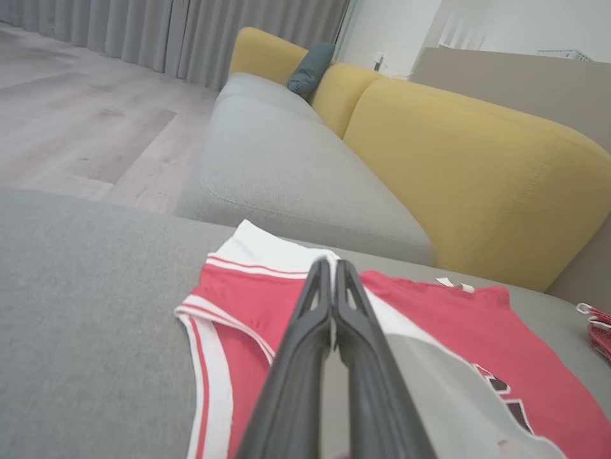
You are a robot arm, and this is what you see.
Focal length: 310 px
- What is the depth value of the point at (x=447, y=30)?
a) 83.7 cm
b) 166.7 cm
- b
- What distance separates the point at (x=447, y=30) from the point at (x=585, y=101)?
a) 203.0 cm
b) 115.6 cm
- b
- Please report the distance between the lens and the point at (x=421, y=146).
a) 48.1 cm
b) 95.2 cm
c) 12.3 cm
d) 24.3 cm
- b
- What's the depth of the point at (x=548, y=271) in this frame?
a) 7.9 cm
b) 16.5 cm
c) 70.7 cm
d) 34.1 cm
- c
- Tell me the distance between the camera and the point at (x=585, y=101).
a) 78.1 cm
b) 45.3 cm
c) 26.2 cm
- a
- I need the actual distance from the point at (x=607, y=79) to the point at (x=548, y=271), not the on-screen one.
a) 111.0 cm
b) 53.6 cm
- b
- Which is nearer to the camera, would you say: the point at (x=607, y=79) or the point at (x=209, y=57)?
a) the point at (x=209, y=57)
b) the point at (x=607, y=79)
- b
